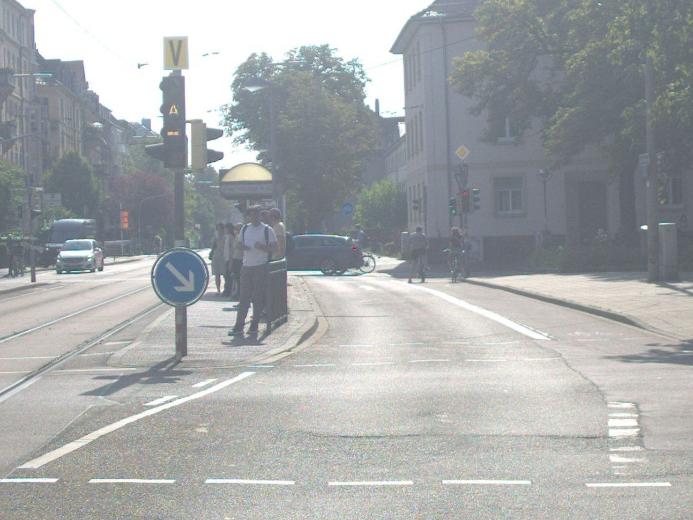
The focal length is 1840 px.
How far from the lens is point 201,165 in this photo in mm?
21301

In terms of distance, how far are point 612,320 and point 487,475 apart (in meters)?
19.2

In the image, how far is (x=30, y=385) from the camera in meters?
18.4

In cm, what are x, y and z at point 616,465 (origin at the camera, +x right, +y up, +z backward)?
(172, -130, -1174)

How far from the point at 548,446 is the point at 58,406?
4916mm

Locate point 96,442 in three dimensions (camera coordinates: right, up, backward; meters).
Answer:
(-1.77, -1.28, -12.99)

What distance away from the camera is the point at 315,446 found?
12936mm

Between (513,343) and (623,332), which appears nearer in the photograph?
(513,343)

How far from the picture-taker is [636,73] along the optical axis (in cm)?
5522

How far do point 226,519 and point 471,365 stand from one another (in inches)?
433

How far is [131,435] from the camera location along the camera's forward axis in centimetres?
1343

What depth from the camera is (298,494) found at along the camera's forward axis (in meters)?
10.5

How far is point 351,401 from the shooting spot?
52.7 ft

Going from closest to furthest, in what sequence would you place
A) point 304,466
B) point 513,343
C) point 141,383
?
point 304,466
point 141,383
point 513,343

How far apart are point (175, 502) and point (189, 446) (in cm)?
246

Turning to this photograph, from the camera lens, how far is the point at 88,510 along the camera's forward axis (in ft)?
32.3

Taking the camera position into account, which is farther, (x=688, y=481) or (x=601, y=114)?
(x=601, y=114)

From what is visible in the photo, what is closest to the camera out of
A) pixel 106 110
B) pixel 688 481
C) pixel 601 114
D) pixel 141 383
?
pixel 688 481

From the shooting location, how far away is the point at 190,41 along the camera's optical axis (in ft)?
71.2

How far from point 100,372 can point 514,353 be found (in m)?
5.47

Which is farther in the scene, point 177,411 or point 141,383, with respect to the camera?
point 141,383

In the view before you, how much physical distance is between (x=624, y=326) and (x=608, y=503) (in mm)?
18655

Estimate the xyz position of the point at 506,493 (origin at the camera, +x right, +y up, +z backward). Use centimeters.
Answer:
(90, -131, -1040)
